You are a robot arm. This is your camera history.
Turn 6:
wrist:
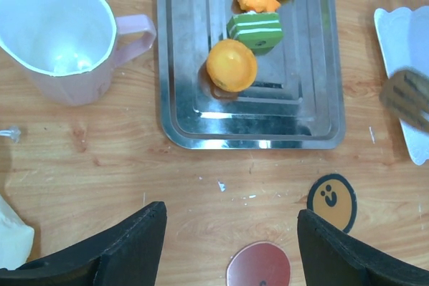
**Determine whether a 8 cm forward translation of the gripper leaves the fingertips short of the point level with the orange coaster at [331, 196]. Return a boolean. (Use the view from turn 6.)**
true

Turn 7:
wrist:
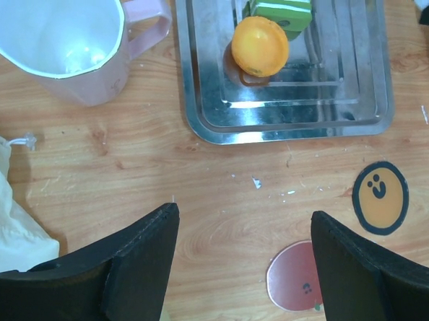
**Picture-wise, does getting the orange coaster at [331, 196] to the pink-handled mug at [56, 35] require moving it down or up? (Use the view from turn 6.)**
up

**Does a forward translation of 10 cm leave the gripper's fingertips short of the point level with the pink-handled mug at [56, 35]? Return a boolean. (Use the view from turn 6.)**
true

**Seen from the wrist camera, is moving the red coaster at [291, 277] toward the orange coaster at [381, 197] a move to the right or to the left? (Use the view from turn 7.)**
right

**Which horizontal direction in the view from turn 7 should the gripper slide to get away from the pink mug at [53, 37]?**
right

